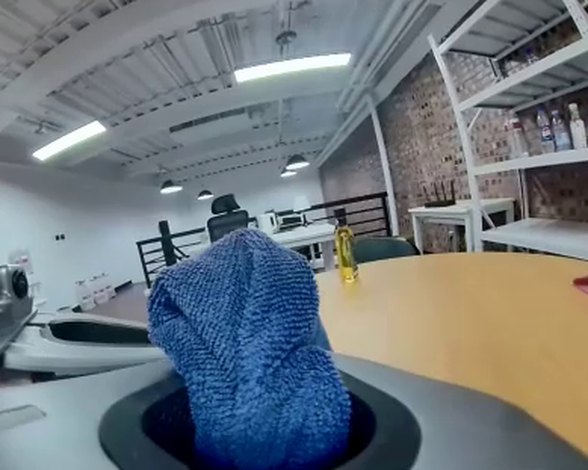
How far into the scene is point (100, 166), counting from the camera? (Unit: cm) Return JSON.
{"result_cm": 373.6}
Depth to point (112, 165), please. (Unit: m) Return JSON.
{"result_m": 4.099}
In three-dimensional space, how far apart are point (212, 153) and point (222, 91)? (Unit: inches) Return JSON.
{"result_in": 74.4}
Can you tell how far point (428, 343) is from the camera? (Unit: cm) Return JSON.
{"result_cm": 30.7}
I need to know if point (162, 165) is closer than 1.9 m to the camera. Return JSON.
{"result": false}
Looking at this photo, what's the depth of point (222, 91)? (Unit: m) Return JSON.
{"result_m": 2.930}
